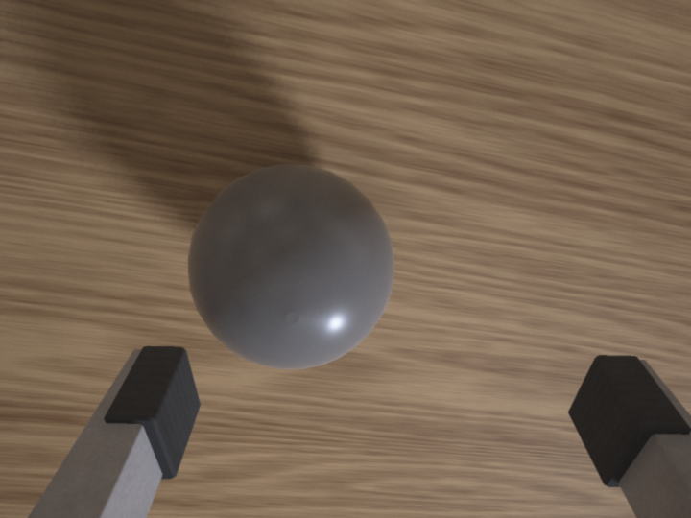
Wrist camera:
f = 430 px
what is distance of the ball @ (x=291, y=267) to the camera Its depth is about 9.3 centimeters.
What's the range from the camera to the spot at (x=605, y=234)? Maybe 16.0 centimeters.
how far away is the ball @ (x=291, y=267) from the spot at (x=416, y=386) Looks like 10.8 centimeters.
